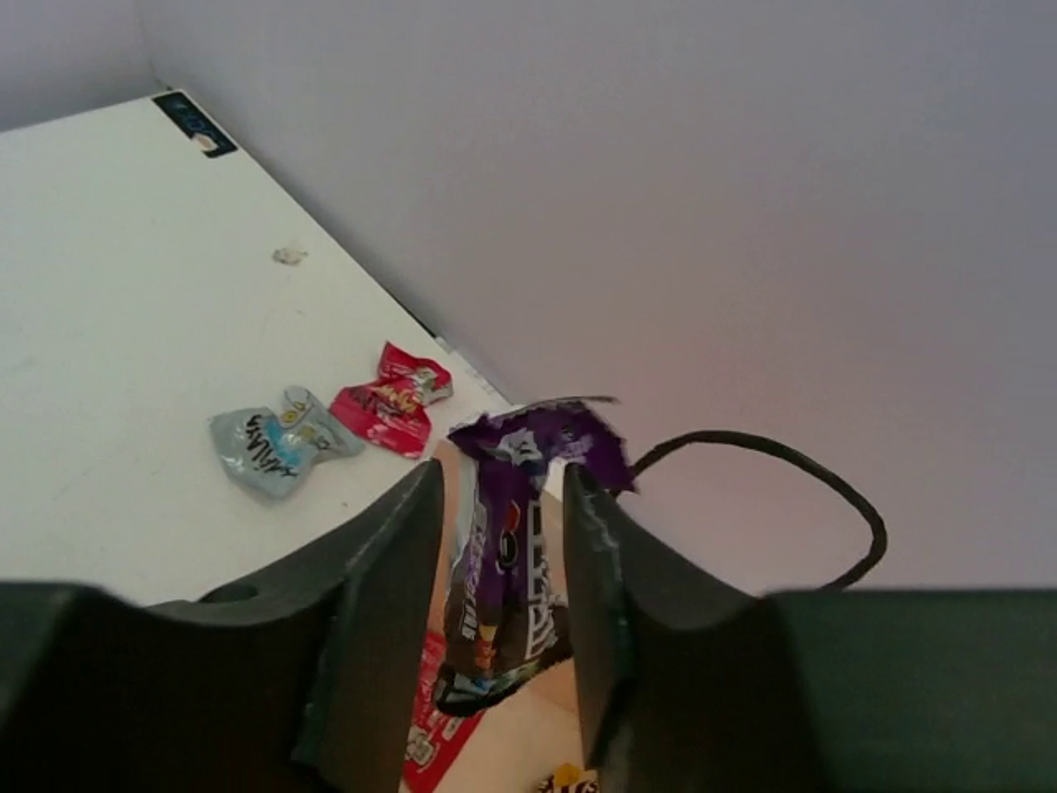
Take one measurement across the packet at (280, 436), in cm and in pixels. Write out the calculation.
Real size ≈ 8.9 cm
Opposite edges: (226, 470), (325, 410)
Size in pixels = √((325 − 226)² + (470 − 410)²) = 116 px
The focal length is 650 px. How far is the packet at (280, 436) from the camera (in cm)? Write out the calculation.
Distance from the camera = focal length × real size / size in pixels = 650 × 8.9 / 116 = 49.9 cm
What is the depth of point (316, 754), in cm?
7.0
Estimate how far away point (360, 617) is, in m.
0.082
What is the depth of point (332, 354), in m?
0.579
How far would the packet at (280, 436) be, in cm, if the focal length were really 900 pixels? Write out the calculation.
Distance from the camera = focal length × real size / size in pixels = 900 × 8.9 / 116 = 69.1 cm
